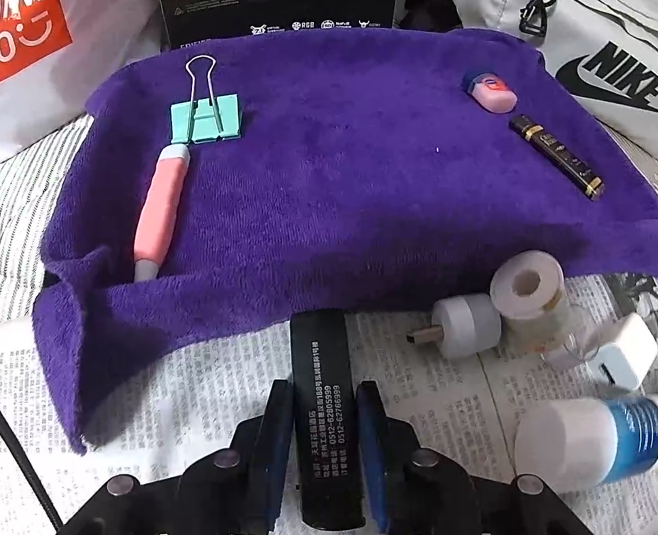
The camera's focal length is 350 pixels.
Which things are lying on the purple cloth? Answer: Green binder clip, pink-handled item, small pink item, dark tube with gold bands
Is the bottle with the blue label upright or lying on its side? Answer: Lying on its side
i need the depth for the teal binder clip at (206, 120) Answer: Somewhere near 7.3 inches.
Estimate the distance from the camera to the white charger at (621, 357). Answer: About 4.2 inches from the camera.
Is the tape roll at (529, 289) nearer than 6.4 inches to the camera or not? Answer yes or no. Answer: yes
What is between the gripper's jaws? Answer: A black rectangular bar with light-coloured printed text is between the jaws.
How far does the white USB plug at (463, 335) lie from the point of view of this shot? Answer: The camera is 4.6 inches from the white USB plug at (463, 335).
